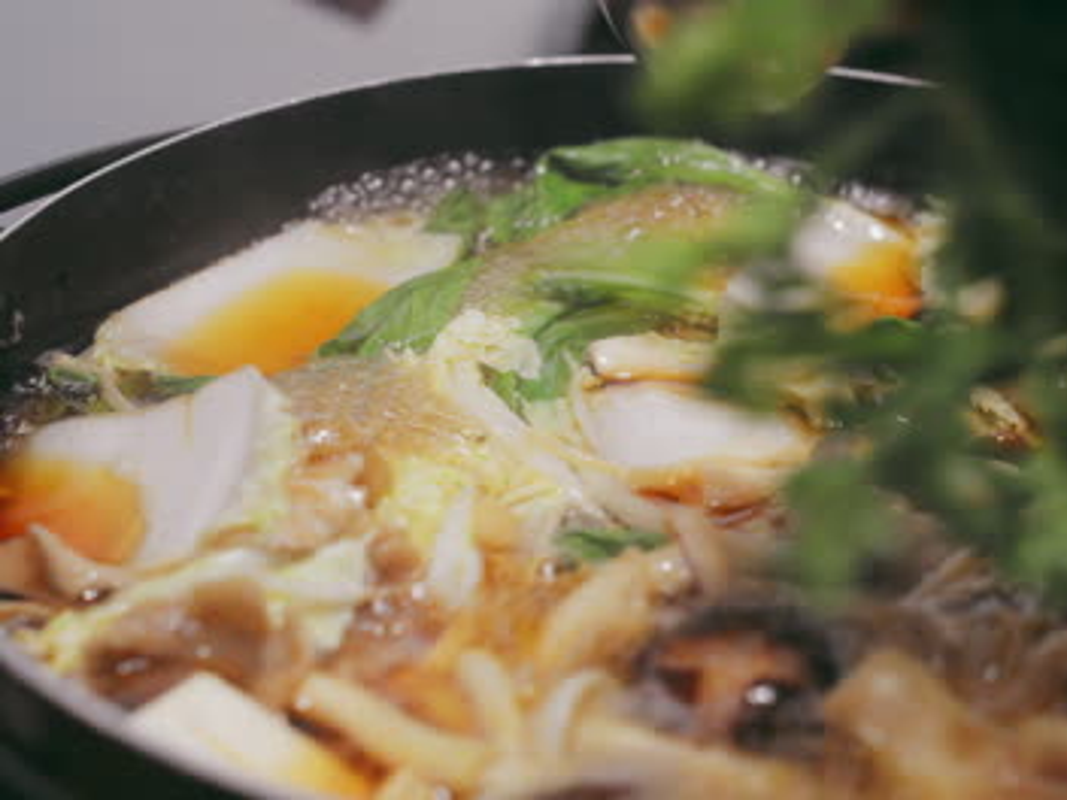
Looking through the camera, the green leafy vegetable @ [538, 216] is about thirty-two centimetres away.
